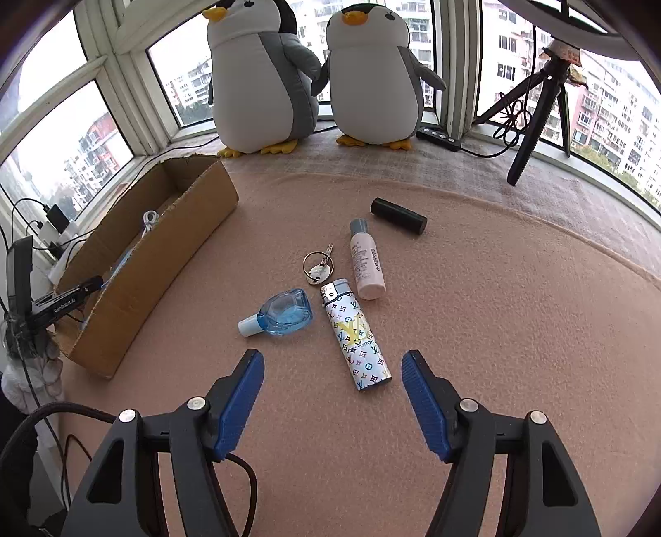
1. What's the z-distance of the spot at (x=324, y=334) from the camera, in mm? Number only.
179
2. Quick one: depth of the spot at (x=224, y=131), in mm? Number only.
325
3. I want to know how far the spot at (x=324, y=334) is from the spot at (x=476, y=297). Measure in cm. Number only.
12.1
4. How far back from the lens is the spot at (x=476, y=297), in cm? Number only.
17.6
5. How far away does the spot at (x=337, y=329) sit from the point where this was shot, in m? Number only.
0.170
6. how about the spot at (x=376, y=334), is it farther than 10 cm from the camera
Yes.
